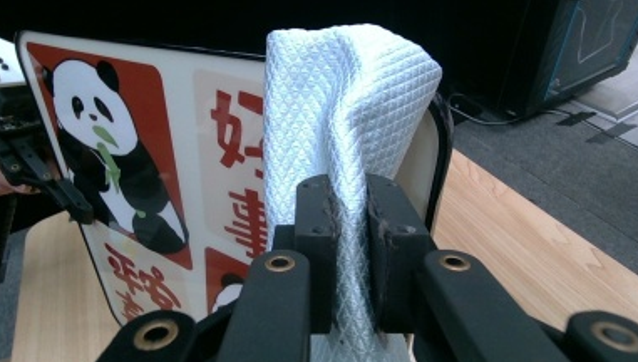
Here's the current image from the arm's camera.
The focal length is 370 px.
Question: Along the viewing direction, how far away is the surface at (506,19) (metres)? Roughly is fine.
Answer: 1.31 metres

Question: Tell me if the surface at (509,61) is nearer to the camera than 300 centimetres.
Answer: Yep

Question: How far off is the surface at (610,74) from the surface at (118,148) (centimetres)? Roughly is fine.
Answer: 196 centimetres

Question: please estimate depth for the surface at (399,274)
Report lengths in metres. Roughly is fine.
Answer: 0.08 metres

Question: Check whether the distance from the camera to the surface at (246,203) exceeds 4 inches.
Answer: Yep

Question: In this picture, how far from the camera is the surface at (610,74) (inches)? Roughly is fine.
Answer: 62 inches

